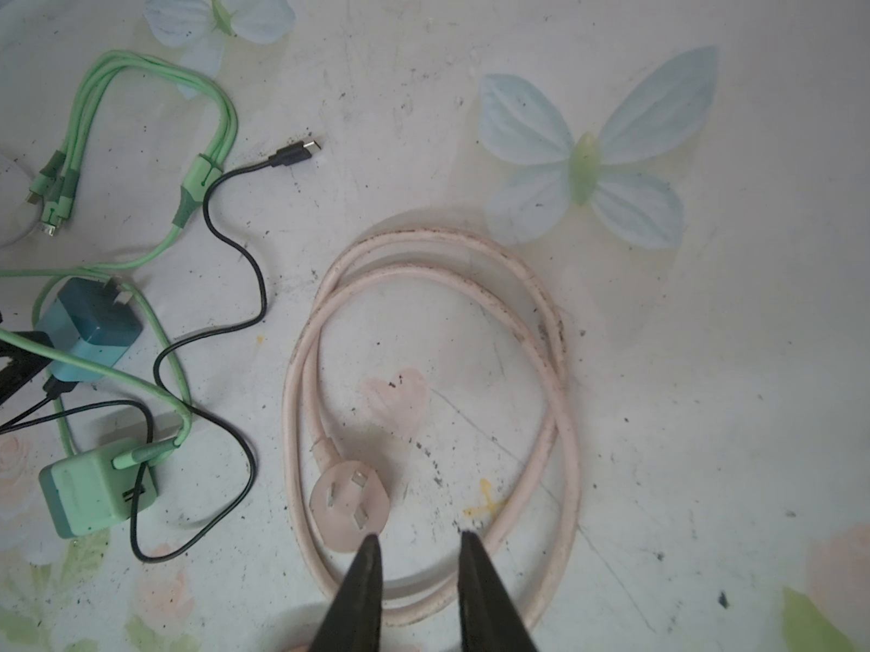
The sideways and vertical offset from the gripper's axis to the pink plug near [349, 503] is 2.9 centimeters left and 4.4 centimeters down.
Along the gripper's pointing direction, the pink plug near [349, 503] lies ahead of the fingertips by 5.3 centimeters.
